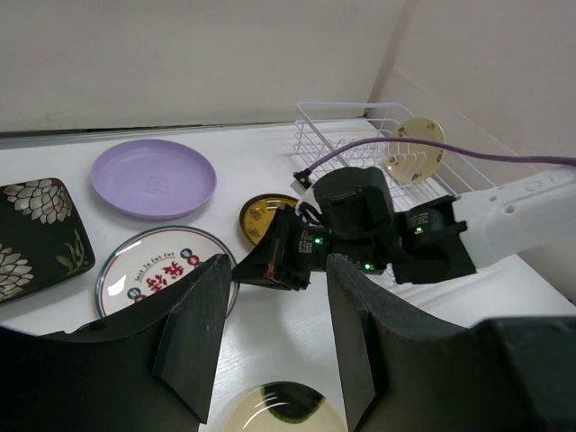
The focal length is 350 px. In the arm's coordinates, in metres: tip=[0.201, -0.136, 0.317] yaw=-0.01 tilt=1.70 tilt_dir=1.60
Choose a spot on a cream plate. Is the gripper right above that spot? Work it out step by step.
Cream plate: at (279, 407)
Where the gripper would land: below the image
Gap right in the image ≈ 0.074 m
Gap up in the image ≈ 0.049 m
Image right, in the arm's axes = (cos(yaw), sin(yaw)) = (cos(-0.01), sin(-0.01)) = (1.000, -0.010)
Image up, in the arm's axes = (-sin(yaw), cos(yaw)) = (0.010, 1.000)
Move = gap right × image right + gap up × image up = 0.074 × (1.000, -0.010) + 0.049 × (0.010, 1.000) = (0.074, 0.048) m
Goal = tip + move = (0.201, -0.136) + (0.074, 0.048) = (0.275, -0.088) m
Length of the move = √(0.074² + 0.048²) = 0.088 m
Lined up (within 0.02 m)? 0.088 ≥ 0.02, so no
